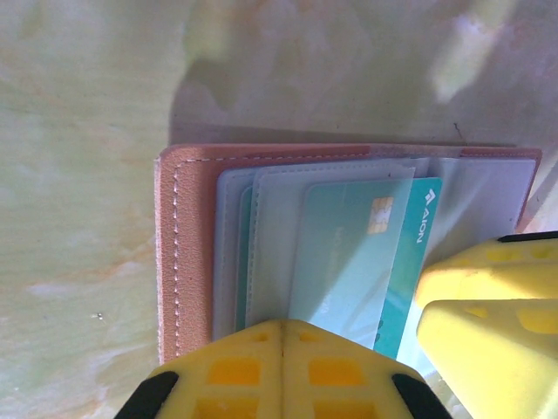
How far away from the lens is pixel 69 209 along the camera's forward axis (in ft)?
0.22

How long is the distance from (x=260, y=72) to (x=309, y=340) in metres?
0.06

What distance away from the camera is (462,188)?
0.398 ft

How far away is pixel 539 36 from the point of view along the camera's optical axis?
12.7 cm

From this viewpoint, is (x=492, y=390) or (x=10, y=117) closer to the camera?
(x=10, y=117)

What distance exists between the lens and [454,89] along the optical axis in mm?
113

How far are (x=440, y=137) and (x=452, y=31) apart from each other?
0.106 ft

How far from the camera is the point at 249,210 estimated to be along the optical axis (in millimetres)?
77

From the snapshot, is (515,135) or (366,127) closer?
(366,127)

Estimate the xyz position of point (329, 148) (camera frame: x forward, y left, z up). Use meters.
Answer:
(0.090, -0.013, 0.016)

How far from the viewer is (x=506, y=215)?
14.9 centimetres

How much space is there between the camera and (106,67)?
0.202 feet

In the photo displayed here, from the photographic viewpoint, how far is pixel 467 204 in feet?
0.42

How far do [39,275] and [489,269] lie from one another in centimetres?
12.6

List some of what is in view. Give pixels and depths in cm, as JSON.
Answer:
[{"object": "teal credit card", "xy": [410, 262], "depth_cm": 11.5}]

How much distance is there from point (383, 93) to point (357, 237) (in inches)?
1.64

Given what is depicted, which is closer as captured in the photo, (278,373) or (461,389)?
(278,373)

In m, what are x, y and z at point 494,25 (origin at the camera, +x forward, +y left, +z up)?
(0.112, -0.072, 0.061)
